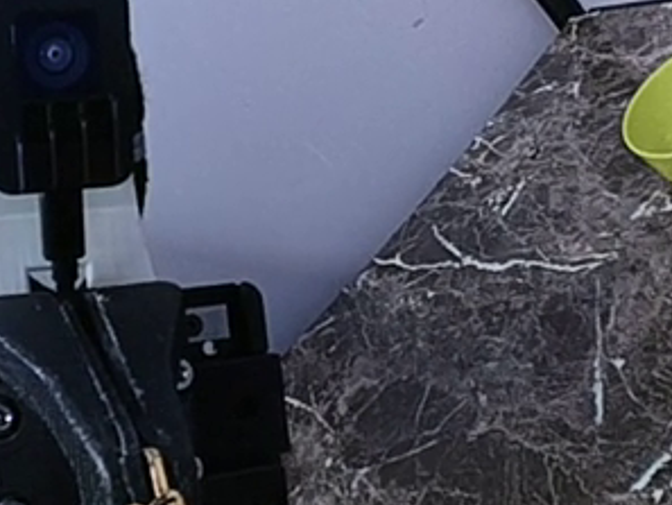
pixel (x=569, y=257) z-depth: 54 centimeters
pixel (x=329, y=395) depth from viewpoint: 64 centimeters
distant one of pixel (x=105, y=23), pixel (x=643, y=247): Pixel (x=643, y=247)
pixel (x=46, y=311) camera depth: 15 centimeters
